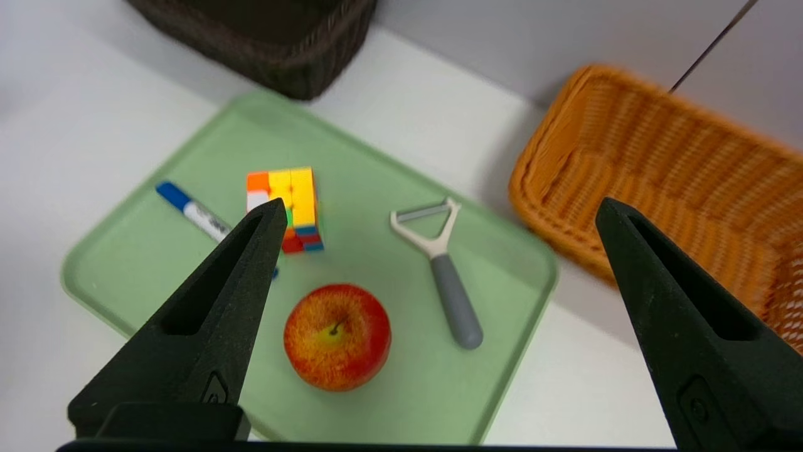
Q1. What gripper opening do I need for the apple located at (339, 324) in cm? Reply in plain English.
A1. Maybe 7.4 centimetres.

